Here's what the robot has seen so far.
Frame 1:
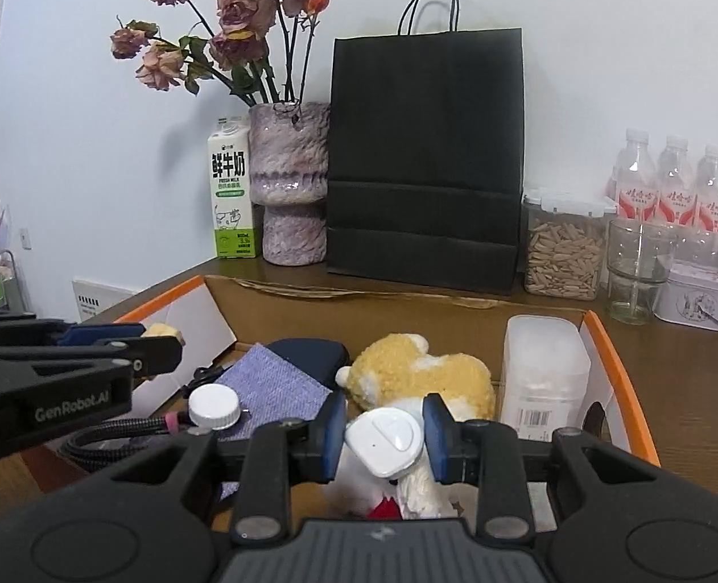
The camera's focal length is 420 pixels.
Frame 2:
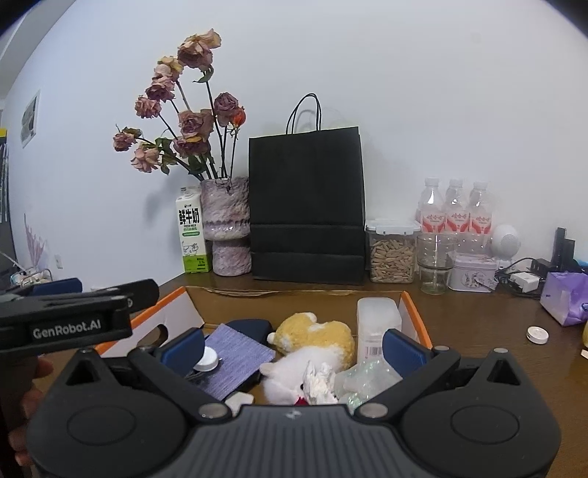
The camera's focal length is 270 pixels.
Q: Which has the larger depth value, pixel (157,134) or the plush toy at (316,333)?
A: Pixel (157,134)
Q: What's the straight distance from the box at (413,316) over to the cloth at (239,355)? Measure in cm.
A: Approximately 20.2 cm
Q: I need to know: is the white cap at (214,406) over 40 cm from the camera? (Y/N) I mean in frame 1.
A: N
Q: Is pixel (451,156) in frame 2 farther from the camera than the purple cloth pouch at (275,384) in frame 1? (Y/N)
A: Y
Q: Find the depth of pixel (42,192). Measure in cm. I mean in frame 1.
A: Approximately 110.4 cm
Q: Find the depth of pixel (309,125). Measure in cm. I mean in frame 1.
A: Approximately 56.5 cm
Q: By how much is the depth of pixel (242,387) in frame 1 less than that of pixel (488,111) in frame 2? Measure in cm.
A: 19.9 cm
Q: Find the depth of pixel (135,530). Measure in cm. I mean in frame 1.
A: Approximately 4.9 cm
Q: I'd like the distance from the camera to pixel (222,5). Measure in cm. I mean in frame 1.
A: Approximately 42.5 cm
